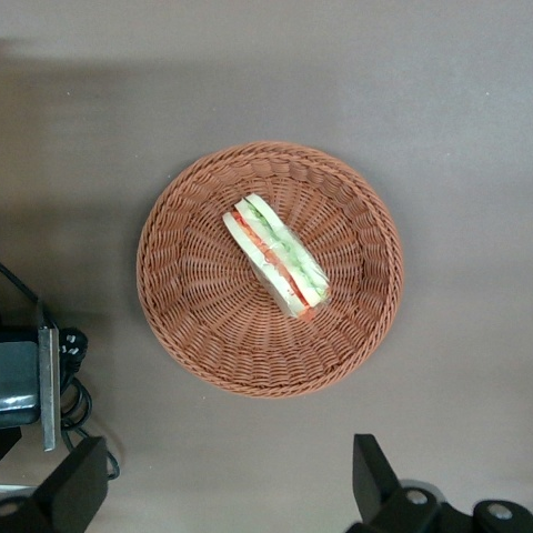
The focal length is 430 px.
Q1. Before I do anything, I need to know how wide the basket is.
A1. Approx. 290mm.

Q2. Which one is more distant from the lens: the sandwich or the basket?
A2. The basket.

